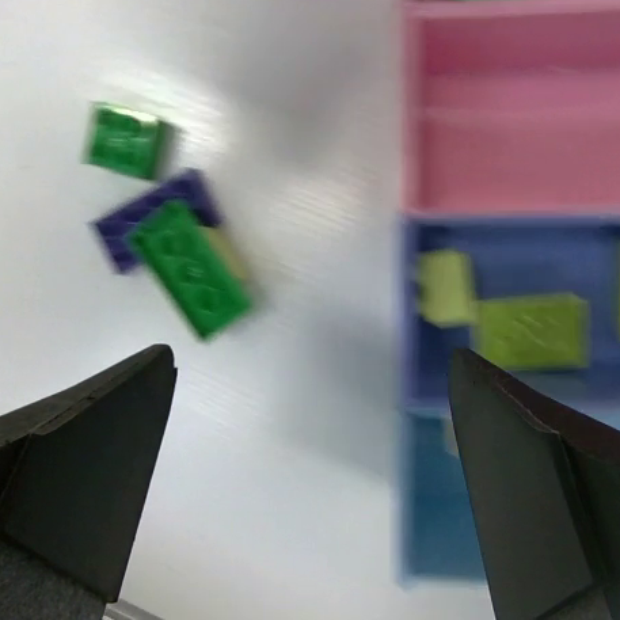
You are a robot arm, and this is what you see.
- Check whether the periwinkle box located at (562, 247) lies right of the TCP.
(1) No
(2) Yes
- (2) Yes
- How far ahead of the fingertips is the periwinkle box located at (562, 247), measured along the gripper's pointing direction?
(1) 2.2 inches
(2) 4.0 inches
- (2) 4.0 inches
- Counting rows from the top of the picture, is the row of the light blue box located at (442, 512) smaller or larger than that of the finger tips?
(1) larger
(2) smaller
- (1) larger
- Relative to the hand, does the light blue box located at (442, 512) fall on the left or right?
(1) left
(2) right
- (2) right
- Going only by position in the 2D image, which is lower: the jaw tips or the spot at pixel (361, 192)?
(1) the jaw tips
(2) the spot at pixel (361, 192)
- (1) the jaw tips
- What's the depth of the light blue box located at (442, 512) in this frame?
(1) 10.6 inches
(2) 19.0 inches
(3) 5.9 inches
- (1) 10.6 inches
